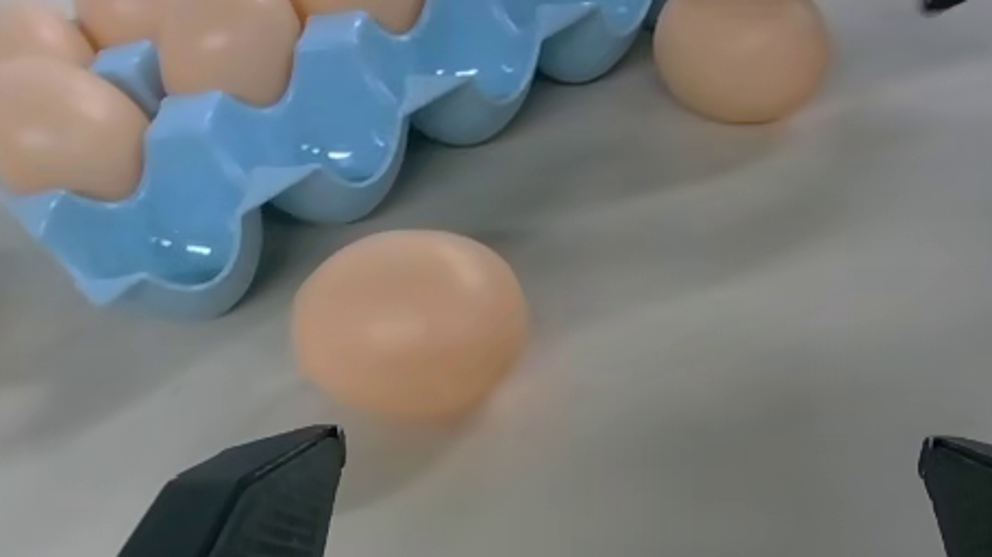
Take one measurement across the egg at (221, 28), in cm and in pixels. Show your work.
Actual span ≈ 3.4 cm
Edge pixels: (164, 20), (297, 40)
Span in the image = sqrt((297 - 164)^2 + (40 - 20)^2) = 134 px
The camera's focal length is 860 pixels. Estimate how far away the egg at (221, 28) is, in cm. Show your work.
Distance from the camera = focal length * actual span / span in the image = 860 * 3.4 / 134 = 21.8 cm
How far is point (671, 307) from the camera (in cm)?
20.6
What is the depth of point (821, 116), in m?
0.25
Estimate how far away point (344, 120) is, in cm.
22.0
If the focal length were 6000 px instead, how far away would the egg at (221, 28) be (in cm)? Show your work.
Distance from the camera = focal length * actual span / span in the image = 6000 * 3.4 / 134 = 152.2 cm
